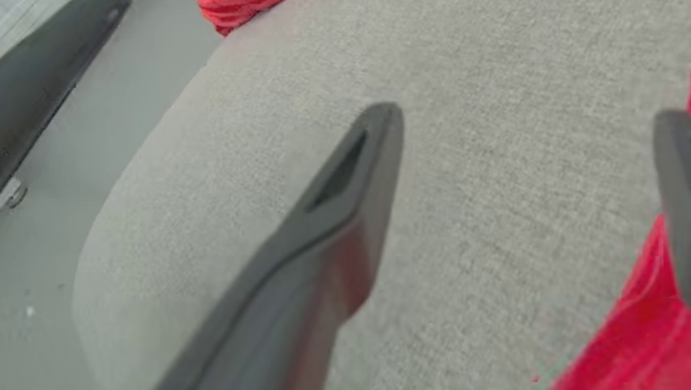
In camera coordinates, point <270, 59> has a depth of forty-one centimetres.
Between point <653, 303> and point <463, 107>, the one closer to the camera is point <653, 303>.
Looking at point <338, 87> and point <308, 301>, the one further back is point <338, 87>.
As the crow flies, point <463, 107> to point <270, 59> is nineteen centimetres.
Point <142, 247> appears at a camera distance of thirty-nine centimetres.
